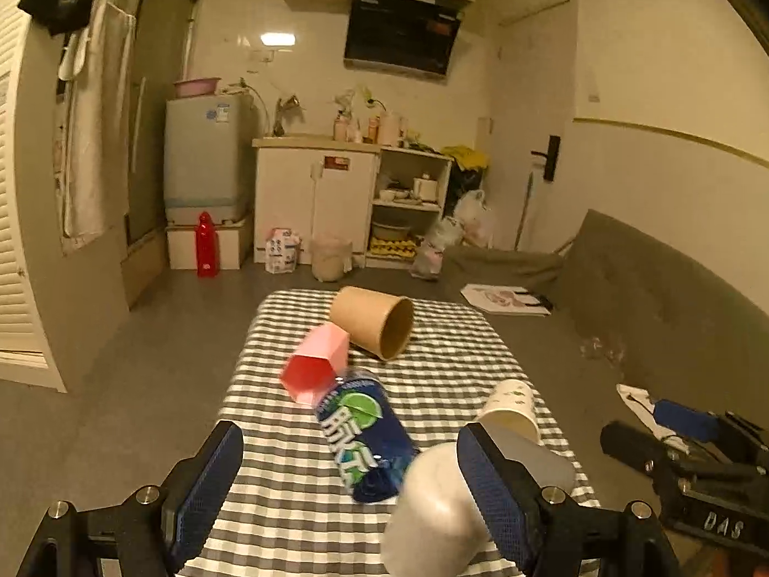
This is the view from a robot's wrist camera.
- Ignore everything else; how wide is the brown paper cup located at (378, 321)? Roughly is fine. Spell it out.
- Three inches
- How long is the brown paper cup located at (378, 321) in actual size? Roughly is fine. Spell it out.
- Five inches
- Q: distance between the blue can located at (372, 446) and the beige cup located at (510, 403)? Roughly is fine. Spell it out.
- Six inches
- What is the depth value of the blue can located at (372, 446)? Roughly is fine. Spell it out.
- Nine inches
